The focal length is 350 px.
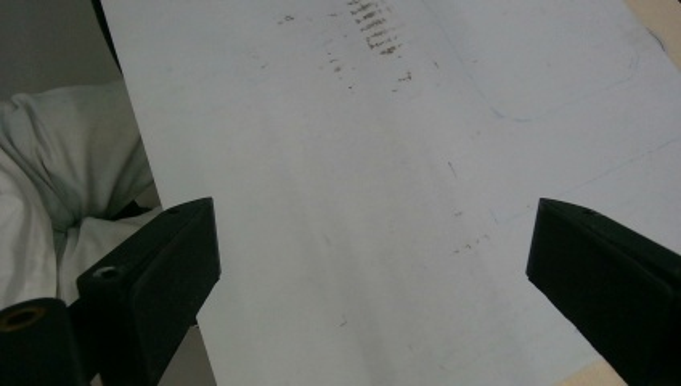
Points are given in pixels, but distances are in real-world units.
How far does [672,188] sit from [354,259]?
289mm

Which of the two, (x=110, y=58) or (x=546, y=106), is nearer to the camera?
(x=546, y=106)

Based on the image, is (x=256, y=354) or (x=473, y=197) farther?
(x=473, y=197)

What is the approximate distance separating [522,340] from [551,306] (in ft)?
0.120

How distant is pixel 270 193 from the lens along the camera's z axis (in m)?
0.288

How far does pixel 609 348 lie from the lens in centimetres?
7.3

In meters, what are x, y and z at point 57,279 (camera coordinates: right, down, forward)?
(-0.281, 0.085, 0.344)

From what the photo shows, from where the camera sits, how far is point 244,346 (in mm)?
255

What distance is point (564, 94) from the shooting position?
0.329 metres

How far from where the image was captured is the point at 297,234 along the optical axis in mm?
280

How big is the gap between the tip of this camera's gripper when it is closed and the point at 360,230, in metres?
0.172

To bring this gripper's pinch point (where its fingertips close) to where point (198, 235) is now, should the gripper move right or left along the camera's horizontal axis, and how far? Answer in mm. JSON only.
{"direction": "left", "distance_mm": 43}

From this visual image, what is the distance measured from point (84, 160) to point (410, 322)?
426 mm

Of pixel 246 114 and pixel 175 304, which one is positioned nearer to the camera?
pixel 175 304

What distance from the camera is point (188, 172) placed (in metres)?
0.291

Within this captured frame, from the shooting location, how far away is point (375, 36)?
33.8 cm

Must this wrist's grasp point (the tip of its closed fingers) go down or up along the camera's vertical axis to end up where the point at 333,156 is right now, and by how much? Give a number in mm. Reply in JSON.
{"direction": "up", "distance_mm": 40}

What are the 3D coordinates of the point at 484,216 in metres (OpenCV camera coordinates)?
(0.121, 0.019, 0.291)

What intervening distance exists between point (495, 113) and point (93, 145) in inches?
18.21

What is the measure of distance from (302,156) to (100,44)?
112.8cm

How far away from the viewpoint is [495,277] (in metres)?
0.277

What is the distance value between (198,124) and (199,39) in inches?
3.52

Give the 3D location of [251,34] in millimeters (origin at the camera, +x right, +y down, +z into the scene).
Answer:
(-84, -152, 332)

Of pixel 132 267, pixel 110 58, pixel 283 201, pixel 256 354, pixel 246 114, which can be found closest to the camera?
pixel 132 267

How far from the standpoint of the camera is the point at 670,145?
12.54 inches

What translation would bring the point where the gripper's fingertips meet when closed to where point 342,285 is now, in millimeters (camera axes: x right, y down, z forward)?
(-6, 63, 158)

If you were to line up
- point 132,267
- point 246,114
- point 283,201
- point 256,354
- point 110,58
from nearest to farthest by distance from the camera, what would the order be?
point 132,267 < point 256,354 < point 283,201 < point 246,114 < point 110,58
